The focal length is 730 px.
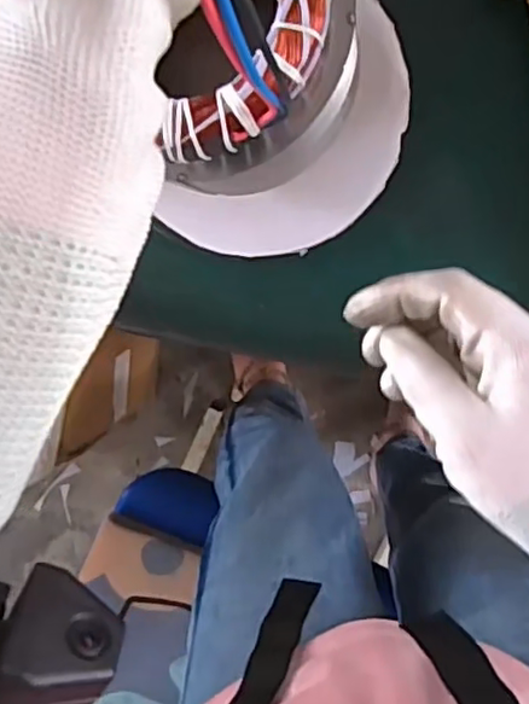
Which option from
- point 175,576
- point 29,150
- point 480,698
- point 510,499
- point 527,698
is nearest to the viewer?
point 29,150

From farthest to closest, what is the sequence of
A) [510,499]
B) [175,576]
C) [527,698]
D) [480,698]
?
[175,576], [527,698], [480,698], [510,499]

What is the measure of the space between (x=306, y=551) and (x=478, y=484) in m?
0.375

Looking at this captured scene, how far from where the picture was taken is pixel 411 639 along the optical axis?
45.6 cm

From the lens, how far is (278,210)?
1.606 feet

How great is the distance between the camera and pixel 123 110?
11.7 cm

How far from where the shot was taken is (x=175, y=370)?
1.342 m

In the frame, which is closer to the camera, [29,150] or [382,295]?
[29,150]

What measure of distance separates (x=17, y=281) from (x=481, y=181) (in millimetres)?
408

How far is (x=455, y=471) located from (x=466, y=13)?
0.310m

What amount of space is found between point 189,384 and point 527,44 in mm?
979

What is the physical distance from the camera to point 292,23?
0.305 metres

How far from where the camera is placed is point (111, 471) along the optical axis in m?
1.364

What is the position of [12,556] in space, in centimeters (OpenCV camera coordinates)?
(-49.8, 40.0, 144.8)

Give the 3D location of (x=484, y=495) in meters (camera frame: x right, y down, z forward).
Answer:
(0.088, 0.057, 0.294)

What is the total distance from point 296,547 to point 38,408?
0.547 metres

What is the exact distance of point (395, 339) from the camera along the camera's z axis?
32.3cm

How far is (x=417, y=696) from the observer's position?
1.331 feet

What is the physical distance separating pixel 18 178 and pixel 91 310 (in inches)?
1.06

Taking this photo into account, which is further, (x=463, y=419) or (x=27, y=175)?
(x=463, y=419)

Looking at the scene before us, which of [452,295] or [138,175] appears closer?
[138,175]

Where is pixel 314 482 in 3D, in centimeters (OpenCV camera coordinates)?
(4.8, 12.6, 71.7)

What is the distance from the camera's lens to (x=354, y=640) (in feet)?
1.537
